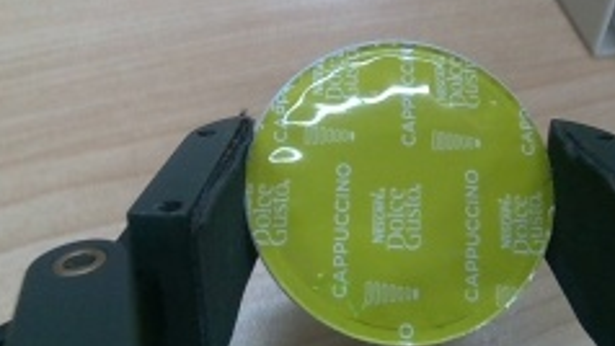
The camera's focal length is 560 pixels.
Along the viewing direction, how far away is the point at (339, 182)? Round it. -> 9 cm
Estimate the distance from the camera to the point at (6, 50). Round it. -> 19 cm
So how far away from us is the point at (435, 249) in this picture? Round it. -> 8 cm
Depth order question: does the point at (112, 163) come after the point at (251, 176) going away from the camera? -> Yes
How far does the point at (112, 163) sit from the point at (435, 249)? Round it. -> 11 cm
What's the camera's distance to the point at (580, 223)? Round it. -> 8 cm
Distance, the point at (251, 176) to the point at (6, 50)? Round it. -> 14 cm
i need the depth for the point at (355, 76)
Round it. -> 9 cm
